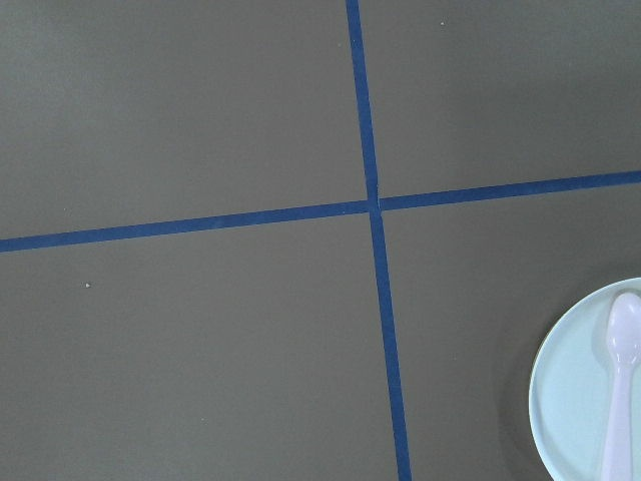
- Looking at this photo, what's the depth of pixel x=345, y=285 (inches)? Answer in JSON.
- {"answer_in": 14.5}
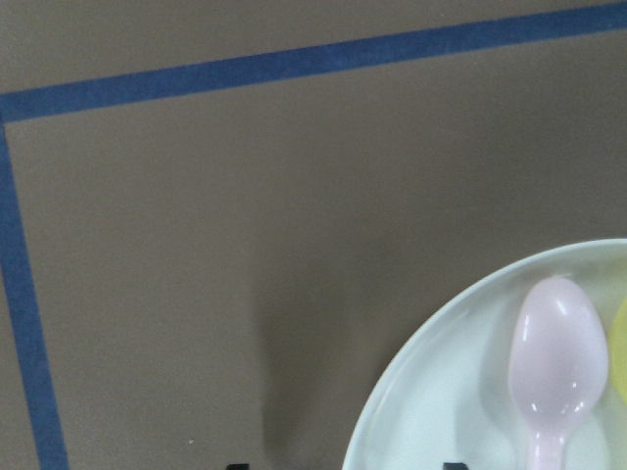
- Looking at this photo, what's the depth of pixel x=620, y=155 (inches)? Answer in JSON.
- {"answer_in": 6.6}
